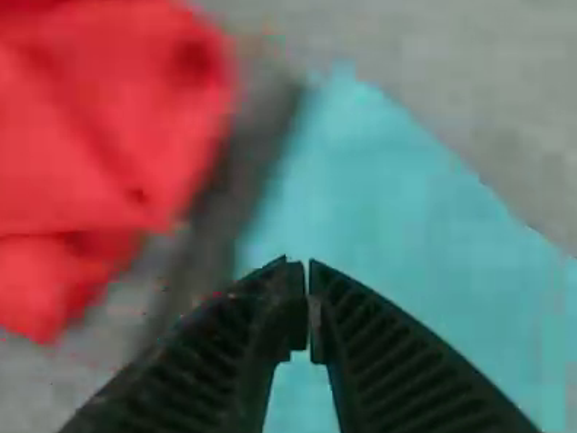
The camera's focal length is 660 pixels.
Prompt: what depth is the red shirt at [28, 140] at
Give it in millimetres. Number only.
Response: 231

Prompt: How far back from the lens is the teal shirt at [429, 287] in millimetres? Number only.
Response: 273

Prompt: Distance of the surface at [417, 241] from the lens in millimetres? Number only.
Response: 271

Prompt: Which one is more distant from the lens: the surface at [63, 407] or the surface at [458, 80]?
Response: surface at [458, 80]

